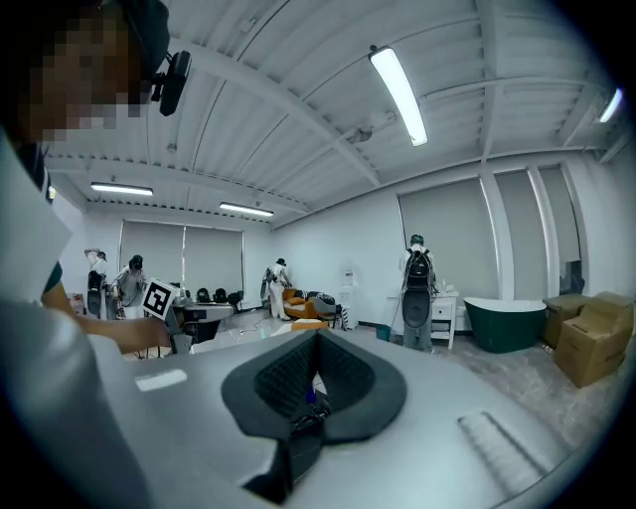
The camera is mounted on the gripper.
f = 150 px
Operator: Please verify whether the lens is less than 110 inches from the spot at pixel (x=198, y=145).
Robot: yes
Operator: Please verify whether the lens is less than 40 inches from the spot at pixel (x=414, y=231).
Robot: no
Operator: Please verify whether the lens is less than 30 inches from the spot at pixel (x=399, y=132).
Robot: no
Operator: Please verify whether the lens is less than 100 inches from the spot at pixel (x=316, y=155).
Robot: yes
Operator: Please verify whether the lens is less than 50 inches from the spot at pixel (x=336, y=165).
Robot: no
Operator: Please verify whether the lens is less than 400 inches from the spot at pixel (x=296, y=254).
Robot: yes
